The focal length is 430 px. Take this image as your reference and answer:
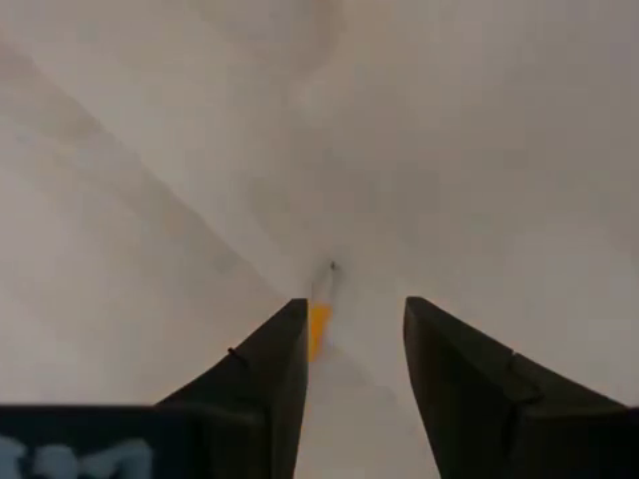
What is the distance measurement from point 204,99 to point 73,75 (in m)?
0.041

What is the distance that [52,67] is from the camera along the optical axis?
13.0 cm

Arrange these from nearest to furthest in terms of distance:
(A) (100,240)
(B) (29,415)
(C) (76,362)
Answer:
(B) (29,415) < (A) (100,240) < (C) (76,362)

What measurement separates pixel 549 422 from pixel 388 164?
92 mm

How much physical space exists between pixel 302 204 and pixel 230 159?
1.05 inches

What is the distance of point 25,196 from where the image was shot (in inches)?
5.77

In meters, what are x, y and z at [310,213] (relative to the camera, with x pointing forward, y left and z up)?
(0.139, 0.003, 0.008)

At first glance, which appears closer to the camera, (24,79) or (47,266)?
(24,79)

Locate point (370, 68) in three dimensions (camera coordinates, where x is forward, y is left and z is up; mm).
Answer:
(122, -14, 48)

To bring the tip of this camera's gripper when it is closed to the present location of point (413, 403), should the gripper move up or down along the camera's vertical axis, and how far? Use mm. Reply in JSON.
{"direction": "down", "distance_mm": 43}

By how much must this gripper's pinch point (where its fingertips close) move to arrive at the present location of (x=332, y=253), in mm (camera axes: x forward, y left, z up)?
(34, 5, 14)

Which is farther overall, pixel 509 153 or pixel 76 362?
pixel 76 362

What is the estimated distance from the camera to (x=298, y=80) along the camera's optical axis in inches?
4.92

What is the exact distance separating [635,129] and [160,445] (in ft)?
0.465

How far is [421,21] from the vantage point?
11.7 centimetres

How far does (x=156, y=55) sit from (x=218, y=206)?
1.92 inches

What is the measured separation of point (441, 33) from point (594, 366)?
0.399ft

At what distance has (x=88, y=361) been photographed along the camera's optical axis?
17.0 cm

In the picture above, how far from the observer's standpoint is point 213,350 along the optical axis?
0.162 meters

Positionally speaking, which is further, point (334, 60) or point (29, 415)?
point (334, 60)

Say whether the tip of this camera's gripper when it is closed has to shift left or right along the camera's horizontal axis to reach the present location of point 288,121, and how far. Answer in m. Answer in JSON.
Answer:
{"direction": "left", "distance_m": 0.018}

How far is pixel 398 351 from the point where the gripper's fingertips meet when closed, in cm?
5.3

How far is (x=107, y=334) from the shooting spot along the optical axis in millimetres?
164

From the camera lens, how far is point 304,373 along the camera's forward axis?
89mm

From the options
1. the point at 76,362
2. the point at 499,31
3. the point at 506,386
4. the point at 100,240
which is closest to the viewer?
the point at 506,386

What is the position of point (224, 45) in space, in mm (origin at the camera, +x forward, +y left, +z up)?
(124, 28, 56)

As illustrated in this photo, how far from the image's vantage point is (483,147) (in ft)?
0.416
